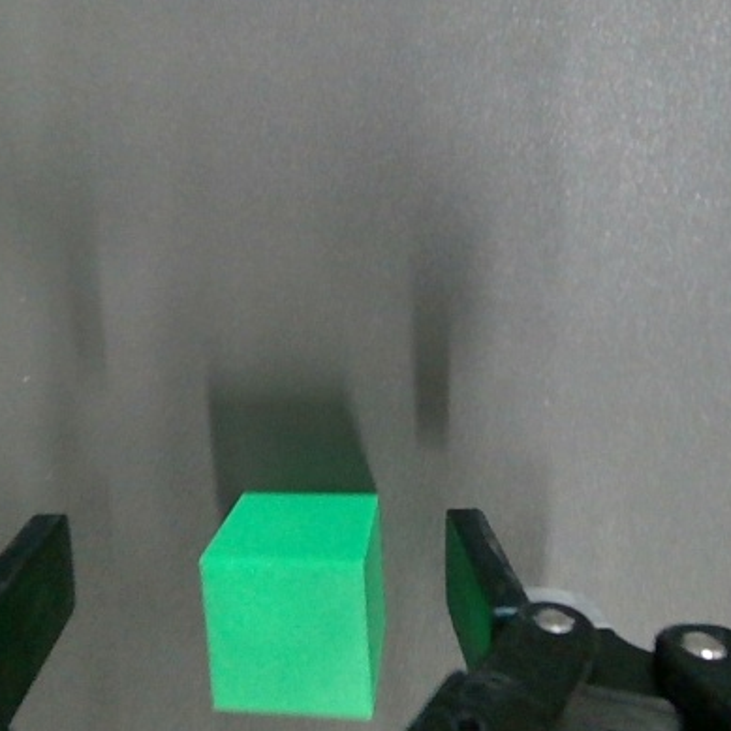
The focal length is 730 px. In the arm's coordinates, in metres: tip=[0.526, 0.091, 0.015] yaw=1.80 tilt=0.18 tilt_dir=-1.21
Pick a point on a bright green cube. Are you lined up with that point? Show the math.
Bright green cube: pixel (290, 566)
Where the gripper would land: (260, 567)
Error right in the picture ~ 0.011 m
Error up in the picture ~ 0.010 m
Picture right, in the arm's axes = (cos(yaw), sin(yaw)) = (cos(1.80), sin(1.80)) = (-0.227, 0.974)
Picture up, in the arm's axes = (-sin(yaw), cos(yaw)) = (-0.974, -0.227)
Move = error right * picture right + error up * picture up = 0.011 * (-0.227, 0.974) + 0.010 * (-0.974, -0.227) = (-0.012, 0.008) m
Goal = tip + move = (0.526, 0.091) + (-0.012, 0.008) = (0.514, 0.099) m
Distance to move = sqrt((-0.012)**2 + 0.008**2) = 0.014 m
Lined up (within 0.02 m)? 0.014 < 0.02, so yes
